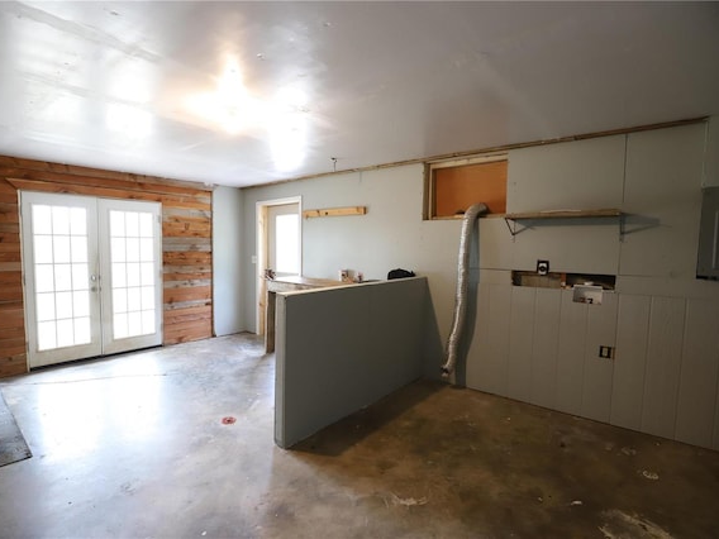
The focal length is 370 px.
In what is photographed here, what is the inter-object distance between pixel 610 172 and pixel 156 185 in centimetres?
512

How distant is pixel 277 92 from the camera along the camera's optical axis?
7.33 ft

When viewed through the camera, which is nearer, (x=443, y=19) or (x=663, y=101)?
(x=443, y=19)

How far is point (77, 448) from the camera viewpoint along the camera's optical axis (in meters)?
2.53

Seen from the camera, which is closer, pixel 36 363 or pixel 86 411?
pixel 86 411

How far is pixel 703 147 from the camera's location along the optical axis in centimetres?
271

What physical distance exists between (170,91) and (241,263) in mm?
4067

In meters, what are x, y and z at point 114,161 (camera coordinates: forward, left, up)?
(4.05, 2.72, 1.20)

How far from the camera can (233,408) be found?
10.7 feet

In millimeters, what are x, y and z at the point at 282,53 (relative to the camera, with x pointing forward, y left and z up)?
(1784, 370, 1036)

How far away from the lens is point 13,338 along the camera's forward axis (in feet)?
12.7

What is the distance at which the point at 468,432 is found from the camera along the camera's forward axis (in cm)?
294

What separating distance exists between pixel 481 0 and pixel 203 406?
3430mm

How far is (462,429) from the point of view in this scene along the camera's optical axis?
9.76ft

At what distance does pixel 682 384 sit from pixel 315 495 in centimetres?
275

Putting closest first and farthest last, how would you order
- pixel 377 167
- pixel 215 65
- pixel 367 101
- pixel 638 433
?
pixel 215 65 → pixel 367 101 → pixel 638 433 → pixel 377 167

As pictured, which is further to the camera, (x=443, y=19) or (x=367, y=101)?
(x=367, y=101)

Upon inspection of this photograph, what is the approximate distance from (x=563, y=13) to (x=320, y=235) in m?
3.78

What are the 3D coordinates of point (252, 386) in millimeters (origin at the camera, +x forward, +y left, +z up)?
(3762, 1092, -1192)

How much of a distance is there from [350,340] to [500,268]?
5.33 ft

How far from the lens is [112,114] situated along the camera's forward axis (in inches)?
102

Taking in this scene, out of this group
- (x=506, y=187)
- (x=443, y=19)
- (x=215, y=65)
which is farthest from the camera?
(x=506, y=187)

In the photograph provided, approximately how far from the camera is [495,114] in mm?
2661
